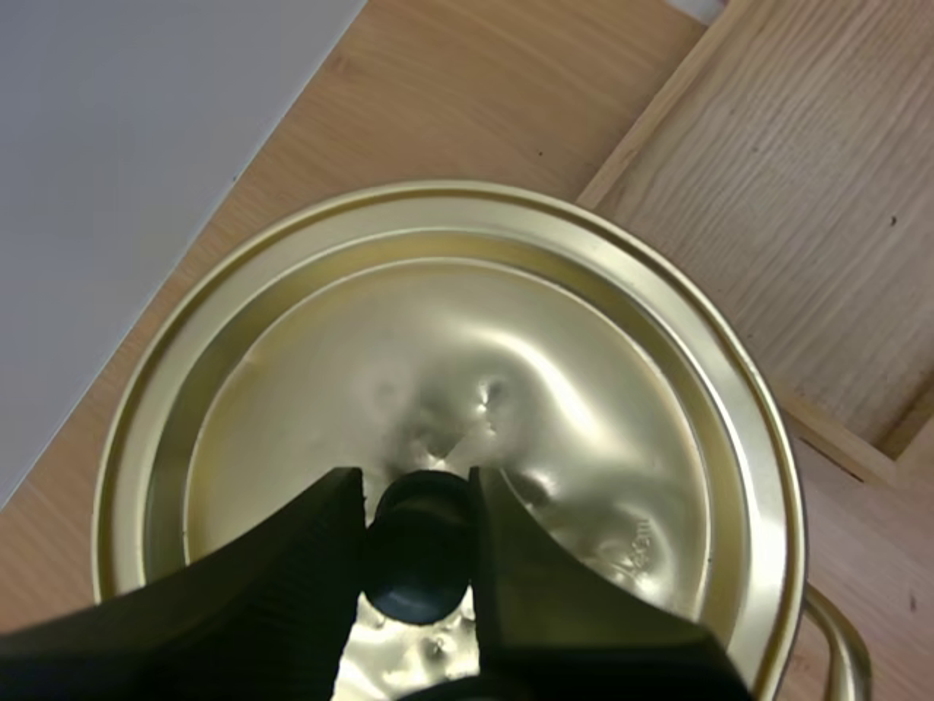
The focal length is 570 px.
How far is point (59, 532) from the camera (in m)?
0.283
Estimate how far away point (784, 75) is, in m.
0.235
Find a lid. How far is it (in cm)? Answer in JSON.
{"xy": [456, 327], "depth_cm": 13.9}
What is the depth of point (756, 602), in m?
0.128
